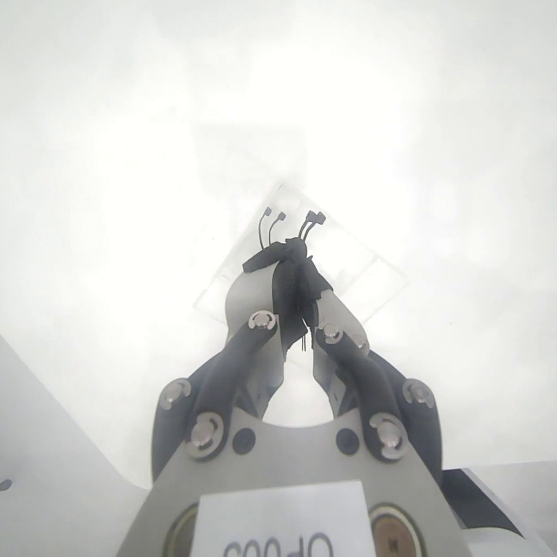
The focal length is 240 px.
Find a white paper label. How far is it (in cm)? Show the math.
Pixel: (319, 520)
Endpoints: (197, 518), (368, 518)
Size in pixels = 368 - 197 = 171 px
Physical size ≈ 3.5 cm
Depth = focal length · physical size / size in pixels = 240 · 3.5 / 171 = 4.9 cm
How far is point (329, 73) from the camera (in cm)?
13.7
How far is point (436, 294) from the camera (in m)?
0.20
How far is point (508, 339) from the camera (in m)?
0.21
